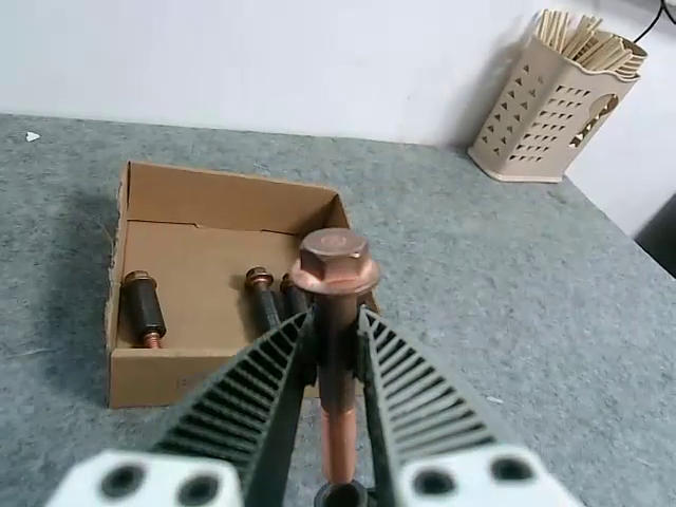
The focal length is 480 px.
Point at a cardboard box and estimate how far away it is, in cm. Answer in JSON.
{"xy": [193, 227], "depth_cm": 36.2}
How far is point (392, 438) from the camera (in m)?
0.083
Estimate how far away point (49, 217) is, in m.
0.330
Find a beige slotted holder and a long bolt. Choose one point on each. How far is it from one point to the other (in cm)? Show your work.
Beige slotted holder: pixel (552, 106), depth ≈ 58.2 cm
Long bolt: pixel (139, 285), depth ≈ 28.9 cm
Gap in the image plane ≈ 42.9 cm
Depth gap = 58.2 - 28.9 = 29.3 cm
Straight-line distance = √(gap in the image plane² + depth gap²) = √(42.9² + 29.3²) = 52.0 cm
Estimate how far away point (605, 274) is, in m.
0.548
